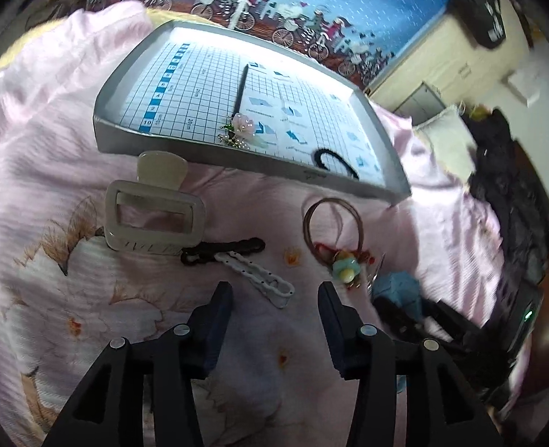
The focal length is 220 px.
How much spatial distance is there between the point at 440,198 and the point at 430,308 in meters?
0.293

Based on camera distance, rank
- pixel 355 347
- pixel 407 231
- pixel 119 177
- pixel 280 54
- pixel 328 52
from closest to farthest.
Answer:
pixel 355 347, pixel 119 177, pixel 407 231, pixel 280 54, pixel 328 52

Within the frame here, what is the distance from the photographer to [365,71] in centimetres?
88.2

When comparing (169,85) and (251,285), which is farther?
(169,85)

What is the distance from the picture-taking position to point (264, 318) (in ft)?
0.367

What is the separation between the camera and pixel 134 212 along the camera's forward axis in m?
0.119

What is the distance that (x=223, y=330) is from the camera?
8.5 centimetres

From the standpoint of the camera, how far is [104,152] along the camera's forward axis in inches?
4.79

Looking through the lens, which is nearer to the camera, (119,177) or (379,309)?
(119,177)

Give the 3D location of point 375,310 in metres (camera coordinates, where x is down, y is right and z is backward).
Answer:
(0.073, 0.087, -0.167)

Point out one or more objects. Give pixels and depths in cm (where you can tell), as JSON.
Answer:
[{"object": "flower hairpin", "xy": [241, 125], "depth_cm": 18.0}, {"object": "blue watch", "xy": [399, 287], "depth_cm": 17.0}, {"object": "grey tray", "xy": [236, 156], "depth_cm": 15.4}, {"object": "white hair clip", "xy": [257, 274], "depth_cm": 13.2}, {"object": "black hair tie", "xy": [332, 161]}]

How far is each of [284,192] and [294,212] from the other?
0.063 ft

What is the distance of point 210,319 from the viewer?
81 mm

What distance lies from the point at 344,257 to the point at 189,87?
224 mm

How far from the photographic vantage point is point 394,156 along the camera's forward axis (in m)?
0.287

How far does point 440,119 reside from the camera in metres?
0.698

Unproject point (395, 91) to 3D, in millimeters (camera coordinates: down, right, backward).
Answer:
(-777, 710, -996)

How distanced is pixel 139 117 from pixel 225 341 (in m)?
0.187
